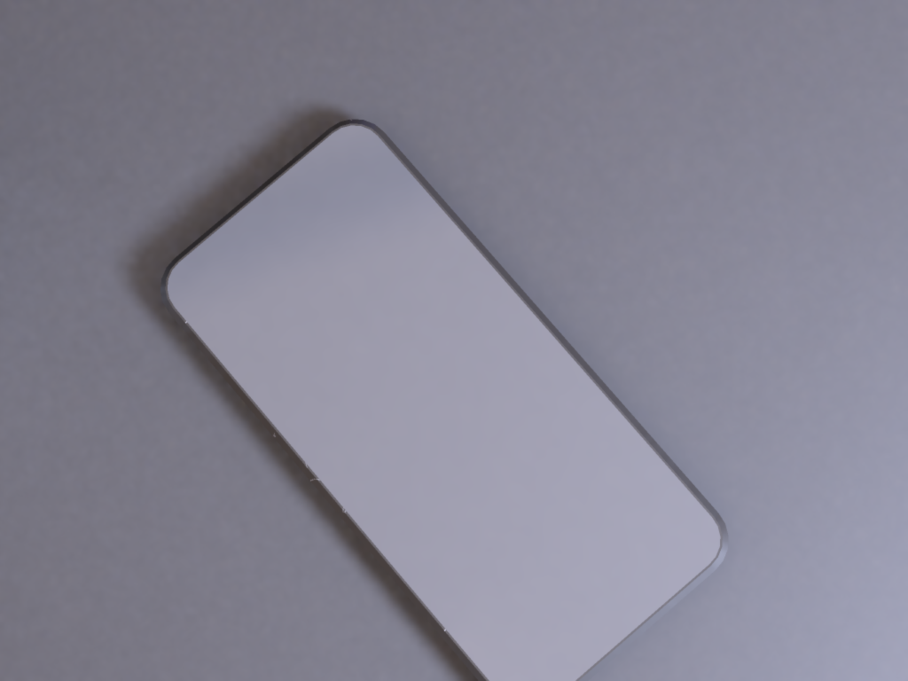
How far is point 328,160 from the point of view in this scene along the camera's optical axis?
482 mm

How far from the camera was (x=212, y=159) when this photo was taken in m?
0.492

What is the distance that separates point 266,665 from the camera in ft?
1.551

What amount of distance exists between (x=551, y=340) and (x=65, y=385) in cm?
11.9

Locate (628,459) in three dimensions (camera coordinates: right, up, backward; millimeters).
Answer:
(41, -28, -467)

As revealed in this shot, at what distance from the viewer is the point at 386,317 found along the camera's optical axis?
0.475 meters

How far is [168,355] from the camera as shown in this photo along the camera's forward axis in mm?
485

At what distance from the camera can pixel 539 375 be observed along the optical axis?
0.471 metres

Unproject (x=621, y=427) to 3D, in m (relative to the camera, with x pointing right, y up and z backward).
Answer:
(0.039, -0.021, -0.468)

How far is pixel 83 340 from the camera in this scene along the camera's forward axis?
487 millimetres

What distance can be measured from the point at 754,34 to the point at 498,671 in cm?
16.8

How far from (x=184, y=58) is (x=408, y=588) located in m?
0.144

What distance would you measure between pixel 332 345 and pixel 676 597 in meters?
0.101

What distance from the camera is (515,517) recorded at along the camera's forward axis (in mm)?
467

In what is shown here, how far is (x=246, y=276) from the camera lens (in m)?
0.478

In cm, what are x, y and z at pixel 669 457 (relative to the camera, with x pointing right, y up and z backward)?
(5.1, -2.8, -46.8)

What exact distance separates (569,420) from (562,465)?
0.011 metres

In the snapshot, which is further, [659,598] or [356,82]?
[356,82]

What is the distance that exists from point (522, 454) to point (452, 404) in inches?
0.80
